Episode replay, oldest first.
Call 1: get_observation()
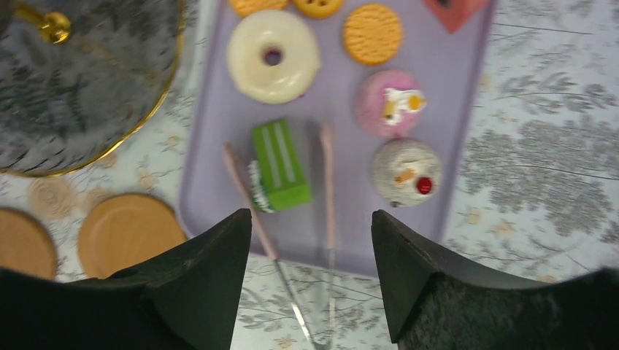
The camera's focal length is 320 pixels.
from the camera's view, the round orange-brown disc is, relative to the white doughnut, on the left.
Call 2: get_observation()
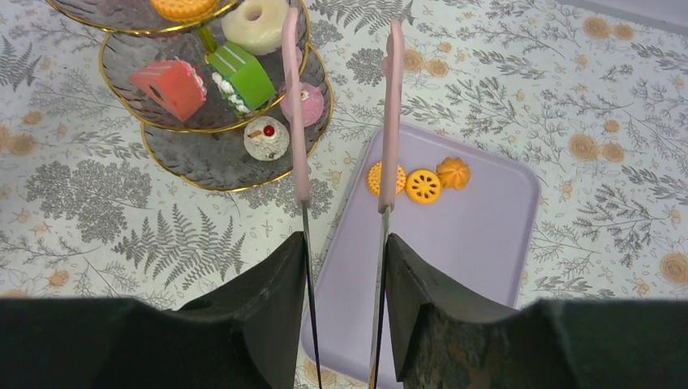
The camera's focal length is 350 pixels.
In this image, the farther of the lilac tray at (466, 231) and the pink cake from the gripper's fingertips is the lilac tray.
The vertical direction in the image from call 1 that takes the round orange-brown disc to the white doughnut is up.
